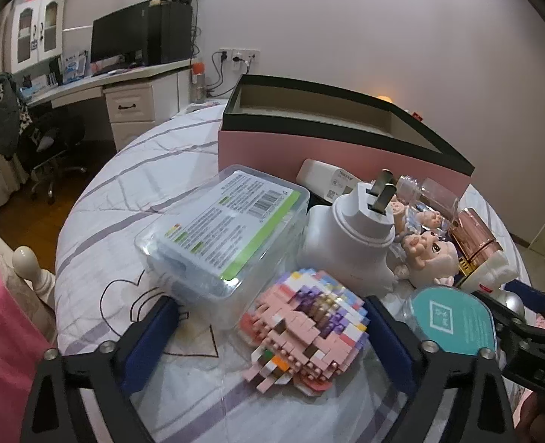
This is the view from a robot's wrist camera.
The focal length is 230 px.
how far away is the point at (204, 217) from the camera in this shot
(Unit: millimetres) 106 millimetres
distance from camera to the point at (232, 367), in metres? 0.086 metres
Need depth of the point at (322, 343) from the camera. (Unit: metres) 0.082 metres
